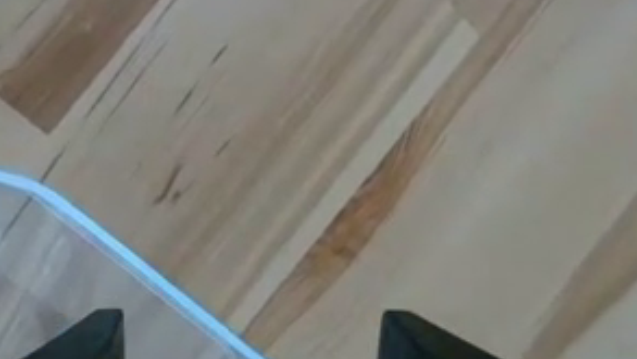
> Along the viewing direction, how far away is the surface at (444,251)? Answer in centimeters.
around 25.7 centimeters
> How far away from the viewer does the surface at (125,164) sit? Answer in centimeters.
around 20.3 centimeters
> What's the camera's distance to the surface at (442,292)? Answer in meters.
around 0.260 meters
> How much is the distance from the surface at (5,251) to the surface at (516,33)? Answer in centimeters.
around 18.0 centimeters
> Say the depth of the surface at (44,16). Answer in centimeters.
around 18.6 centimeters
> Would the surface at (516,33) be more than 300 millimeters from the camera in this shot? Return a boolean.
false
